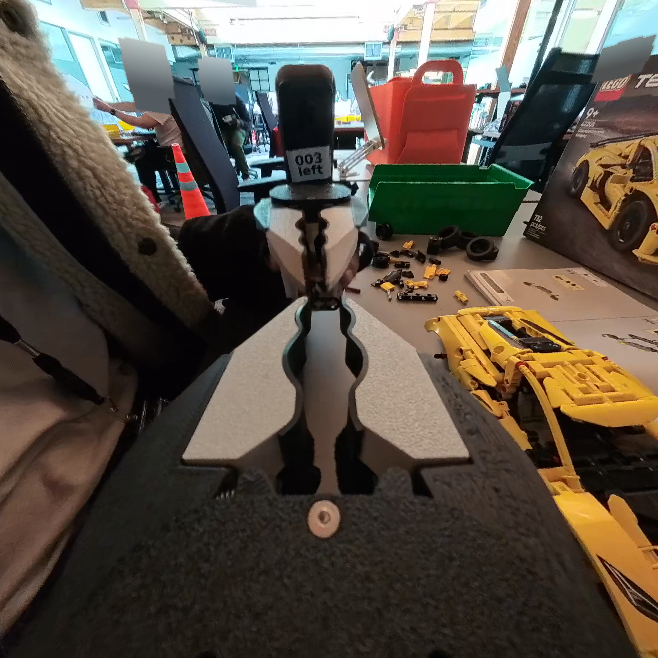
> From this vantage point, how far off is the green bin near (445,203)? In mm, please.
Looks like 535 mm.
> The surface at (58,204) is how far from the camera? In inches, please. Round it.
About 8 in from the camera.
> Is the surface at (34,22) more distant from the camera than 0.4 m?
No
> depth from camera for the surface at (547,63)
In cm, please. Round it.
Close to 117 cm.
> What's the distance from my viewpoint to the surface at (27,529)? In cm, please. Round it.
Approximately 18 cm.
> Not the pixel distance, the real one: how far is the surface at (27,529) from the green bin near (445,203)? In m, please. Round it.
Around 0.66 m.
